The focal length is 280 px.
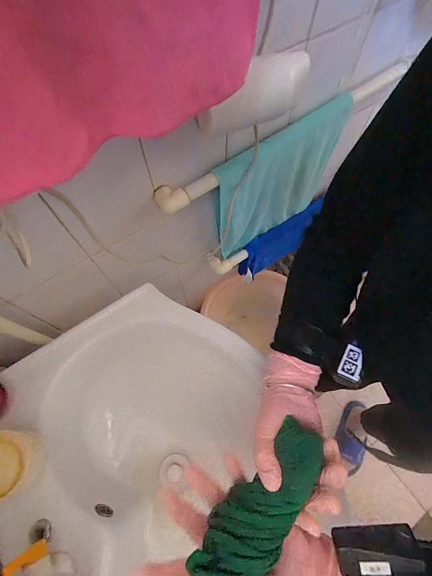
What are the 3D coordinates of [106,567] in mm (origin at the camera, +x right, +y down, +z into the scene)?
(-152, 388, 391)

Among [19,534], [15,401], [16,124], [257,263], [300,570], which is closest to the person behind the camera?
[16,124]

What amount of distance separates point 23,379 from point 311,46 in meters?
0.731

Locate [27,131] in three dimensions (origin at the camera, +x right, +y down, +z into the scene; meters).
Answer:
(-0.116, -0.096, 0.174)

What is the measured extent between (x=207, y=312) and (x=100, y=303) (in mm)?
444

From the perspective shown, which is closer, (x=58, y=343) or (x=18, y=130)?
(x=18, y=130)

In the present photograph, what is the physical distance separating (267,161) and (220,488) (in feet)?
1.782

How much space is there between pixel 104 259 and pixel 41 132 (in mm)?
376

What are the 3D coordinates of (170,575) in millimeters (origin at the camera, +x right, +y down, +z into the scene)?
(-43, 272, 268)

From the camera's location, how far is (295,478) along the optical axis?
275 mm

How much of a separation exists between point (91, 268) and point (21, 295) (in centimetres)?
12.1

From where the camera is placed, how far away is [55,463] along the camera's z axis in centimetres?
43.7

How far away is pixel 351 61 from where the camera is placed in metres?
0.568

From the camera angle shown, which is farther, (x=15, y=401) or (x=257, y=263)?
(x=257, y=263)

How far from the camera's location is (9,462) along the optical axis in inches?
15.92

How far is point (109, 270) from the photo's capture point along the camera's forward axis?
570 mm

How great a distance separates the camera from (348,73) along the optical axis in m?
0.589

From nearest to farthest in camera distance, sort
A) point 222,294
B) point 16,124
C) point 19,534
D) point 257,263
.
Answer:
point 16,124, point 19,534, point 257,263, point 222,294

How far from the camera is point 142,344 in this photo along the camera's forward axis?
1.696 feet

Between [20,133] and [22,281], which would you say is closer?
[20,133]

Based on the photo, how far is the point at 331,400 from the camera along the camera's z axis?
34.6cm

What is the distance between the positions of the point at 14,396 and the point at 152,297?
271 millimetres

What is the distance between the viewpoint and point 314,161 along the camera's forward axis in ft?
2.186
